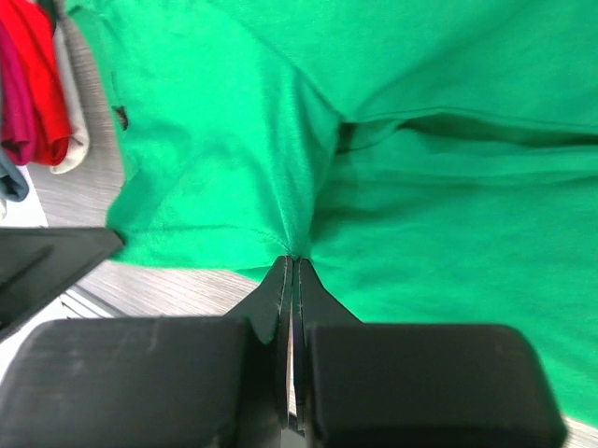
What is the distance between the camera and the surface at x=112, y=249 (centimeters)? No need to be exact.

22

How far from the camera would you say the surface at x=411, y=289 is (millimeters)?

170

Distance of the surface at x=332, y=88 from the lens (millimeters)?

147

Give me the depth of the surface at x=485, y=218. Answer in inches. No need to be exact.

6

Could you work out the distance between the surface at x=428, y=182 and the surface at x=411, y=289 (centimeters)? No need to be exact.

5

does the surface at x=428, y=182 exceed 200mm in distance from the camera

no

